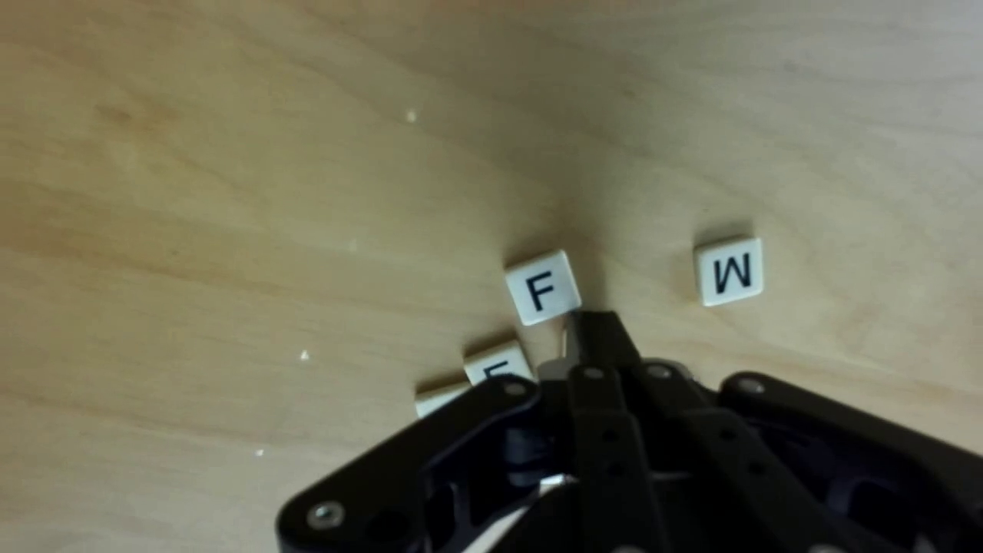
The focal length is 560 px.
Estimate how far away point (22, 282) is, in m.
0.157
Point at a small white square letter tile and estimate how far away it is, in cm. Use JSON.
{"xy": [496, 362], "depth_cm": 17.4}
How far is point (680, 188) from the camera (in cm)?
16.2
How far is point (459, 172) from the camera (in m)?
0.155
